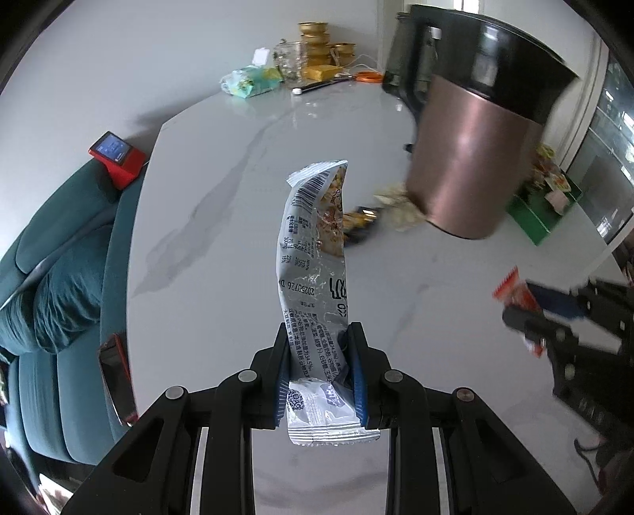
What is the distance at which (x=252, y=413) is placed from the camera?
2.60 inches

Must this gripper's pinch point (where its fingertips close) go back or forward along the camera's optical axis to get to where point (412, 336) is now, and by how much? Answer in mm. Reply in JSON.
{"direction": "forward", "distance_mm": 70}

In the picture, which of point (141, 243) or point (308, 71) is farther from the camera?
point (308, 71)

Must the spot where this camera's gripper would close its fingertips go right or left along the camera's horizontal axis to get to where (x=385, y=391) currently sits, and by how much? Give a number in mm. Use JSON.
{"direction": "right", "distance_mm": 24}

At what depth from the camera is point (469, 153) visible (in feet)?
0.57

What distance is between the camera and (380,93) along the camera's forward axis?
1.640ft

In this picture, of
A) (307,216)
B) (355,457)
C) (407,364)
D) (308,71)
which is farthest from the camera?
(308,71)

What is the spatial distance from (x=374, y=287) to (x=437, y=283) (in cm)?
6.7

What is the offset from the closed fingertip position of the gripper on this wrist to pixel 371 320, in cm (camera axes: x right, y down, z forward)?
(4.8, 1.3, 8.1)

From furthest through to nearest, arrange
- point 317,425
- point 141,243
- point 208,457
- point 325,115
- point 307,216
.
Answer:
point 325,115 → point 141,243 → point 307,216 → point 317,425 → point 208,457

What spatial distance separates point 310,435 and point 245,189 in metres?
0.30

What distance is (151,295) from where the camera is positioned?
0.777 ft

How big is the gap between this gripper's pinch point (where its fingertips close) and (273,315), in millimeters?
98

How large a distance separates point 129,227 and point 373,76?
0.81 m

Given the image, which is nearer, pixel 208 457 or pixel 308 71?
pixel 208 457

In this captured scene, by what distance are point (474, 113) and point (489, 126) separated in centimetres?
1.7

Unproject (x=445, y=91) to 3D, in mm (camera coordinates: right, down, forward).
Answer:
(113, -157, 152)

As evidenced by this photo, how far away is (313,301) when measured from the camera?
0.367ft

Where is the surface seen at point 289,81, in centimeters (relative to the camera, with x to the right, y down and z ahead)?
(-7.8, -52.0, 53.4)

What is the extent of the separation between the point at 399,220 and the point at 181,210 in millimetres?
292

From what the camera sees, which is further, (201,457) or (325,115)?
(325,115)

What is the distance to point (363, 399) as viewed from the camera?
0.237 feet

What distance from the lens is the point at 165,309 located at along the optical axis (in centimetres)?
22.7

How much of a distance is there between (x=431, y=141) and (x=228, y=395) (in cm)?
26.0

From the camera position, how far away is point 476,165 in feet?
0.58

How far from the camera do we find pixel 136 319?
22.1 cm

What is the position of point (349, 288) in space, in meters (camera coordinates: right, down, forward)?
(0.030, 0.020, 0.229)
